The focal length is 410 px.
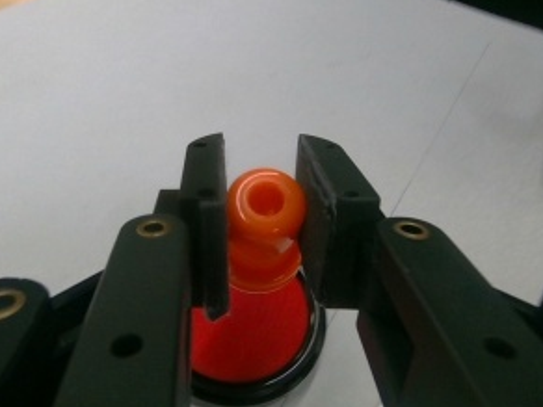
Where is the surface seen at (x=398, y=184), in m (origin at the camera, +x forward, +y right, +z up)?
(0.222, 0.067, 0.010)

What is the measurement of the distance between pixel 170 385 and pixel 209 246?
37 mm

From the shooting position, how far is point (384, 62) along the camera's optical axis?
1.009 ft

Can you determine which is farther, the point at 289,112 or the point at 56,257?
the point at 289,112

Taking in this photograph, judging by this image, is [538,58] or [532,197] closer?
[532,197]

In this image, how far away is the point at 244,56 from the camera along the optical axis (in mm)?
280

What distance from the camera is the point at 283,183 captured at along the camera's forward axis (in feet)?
0.33

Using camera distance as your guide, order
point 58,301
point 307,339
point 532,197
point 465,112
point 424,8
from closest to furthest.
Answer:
point 58,301 < point 307,339 < point 532,197 < point 465,112 < point 424,8

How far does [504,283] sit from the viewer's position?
0.19 metres

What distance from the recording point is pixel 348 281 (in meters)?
0.09

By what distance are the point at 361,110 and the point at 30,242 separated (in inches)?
7.95

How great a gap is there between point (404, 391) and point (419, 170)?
18.5 centimetres

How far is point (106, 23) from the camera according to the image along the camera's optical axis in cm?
27.8

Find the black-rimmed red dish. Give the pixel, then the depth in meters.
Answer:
(255,342), 0.138 meters

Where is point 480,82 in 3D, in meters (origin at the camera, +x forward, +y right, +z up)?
(0.312, 0.152, 0.089)

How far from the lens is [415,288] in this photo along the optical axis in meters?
0.06

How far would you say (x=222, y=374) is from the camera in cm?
12.9

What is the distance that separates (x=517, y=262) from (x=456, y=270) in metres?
0.16
